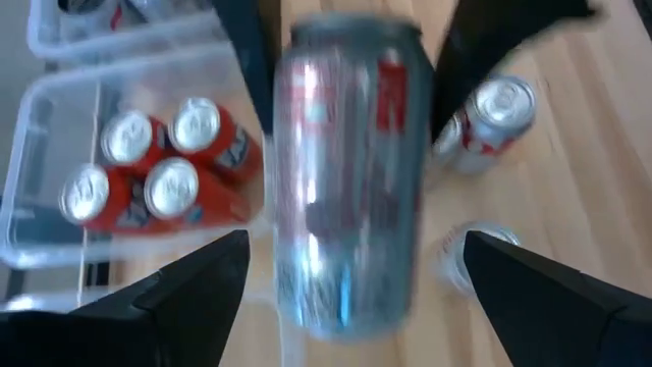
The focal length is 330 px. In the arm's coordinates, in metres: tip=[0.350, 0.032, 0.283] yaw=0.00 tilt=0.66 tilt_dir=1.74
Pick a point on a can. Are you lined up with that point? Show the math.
Can: at (346, 173)
Spot straight below the gripper: (361, 249)
Error right in the image ~ -0.004 m
Error up in the image ~ 0.026 m
Image right, in the arm's axes = (cos(yaw), sin(yaw)) = (cos(0.00), sin(0.00)) = (1.000, 0.000)
Image up, in the arm's axes = (-sin(yaw), cos(yaw)) = (0.000, 1.000)
Move = error right * image right + error up * image up = -0.004 * (1.000, 0.000) + 0.026 * (0.000, 1.000) = (-0.004, 0.026) m
Goal = tip + move = (0.350, 0.032) + (-0.004, 0.026) = (0.346, 0.058) m
Length of the move = sqrt((-0.004)**2 + 0.026**2) = 0.026 m
Lined up (within 0.02 m)? 0.026 >= 0.02, so no
